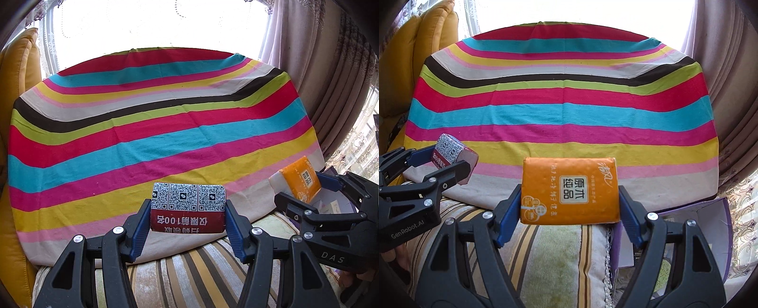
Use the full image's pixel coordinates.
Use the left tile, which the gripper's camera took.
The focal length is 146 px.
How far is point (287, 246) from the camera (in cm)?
6.1
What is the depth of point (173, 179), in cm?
23.8
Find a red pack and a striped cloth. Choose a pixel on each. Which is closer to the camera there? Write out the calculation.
Red pack: at (188, 207), depth ≈ 10.4 cm
Striped cloth: at (151, 133), depth ≈ 30.6 cm
Comparison: 10.4 < 30.6
Closer to the camera: red pack
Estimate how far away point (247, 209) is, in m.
0.21
